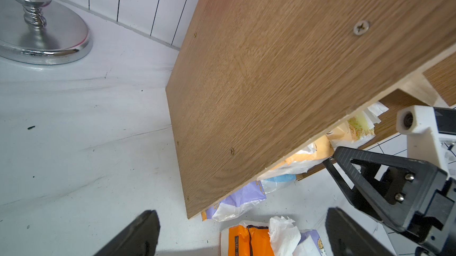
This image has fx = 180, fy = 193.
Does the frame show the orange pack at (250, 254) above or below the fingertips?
The orange pack at (250, 254) appears below the fingertips in the frame.
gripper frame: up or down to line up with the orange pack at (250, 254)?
In the gripper frame, the vertical direction toward the orange pack at (250, 254) is down.
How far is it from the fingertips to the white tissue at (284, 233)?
Distance is 22.3 centimetres.
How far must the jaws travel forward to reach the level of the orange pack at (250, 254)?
Around 7.8 centimetres to go.
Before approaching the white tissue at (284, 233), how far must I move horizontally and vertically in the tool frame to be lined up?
You'd move 7.6 centimetres to the right and 18.4 centimetres down.
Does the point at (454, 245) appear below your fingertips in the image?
Yes.
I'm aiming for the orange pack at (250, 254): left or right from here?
The answer is right.
